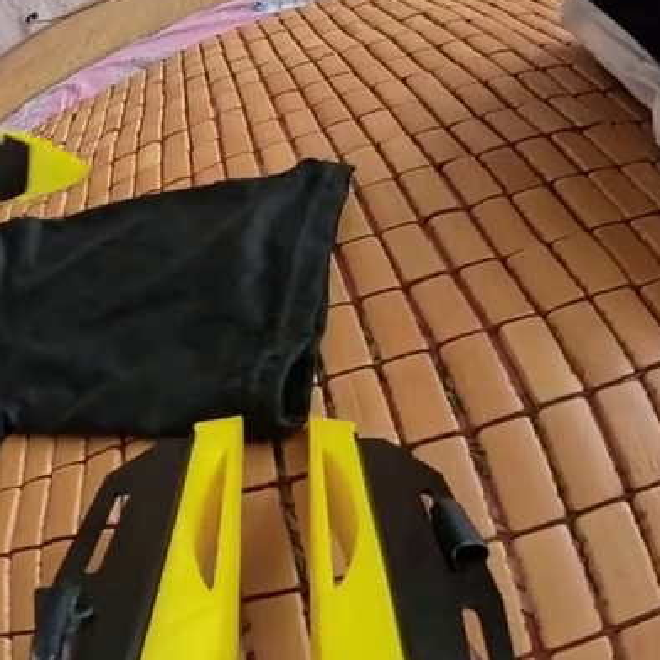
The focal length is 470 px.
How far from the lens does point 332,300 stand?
7.04 inches

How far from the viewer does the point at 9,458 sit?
16.1cm

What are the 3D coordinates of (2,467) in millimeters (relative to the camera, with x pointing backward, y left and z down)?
(-161, 137, 53)

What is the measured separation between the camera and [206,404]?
0.152m

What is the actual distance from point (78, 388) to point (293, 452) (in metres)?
0.096

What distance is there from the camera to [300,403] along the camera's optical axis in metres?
0.147

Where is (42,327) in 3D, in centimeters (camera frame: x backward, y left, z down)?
(-19.6, 13.3, -0.6)

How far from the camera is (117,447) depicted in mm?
154

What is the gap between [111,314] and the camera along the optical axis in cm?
19.0

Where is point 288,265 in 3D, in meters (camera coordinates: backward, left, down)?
(-0.182, 0.016, -0.025)

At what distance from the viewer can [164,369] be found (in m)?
0.166

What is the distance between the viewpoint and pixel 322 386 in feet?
0.514

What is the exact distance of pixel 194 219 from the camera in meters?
0.213
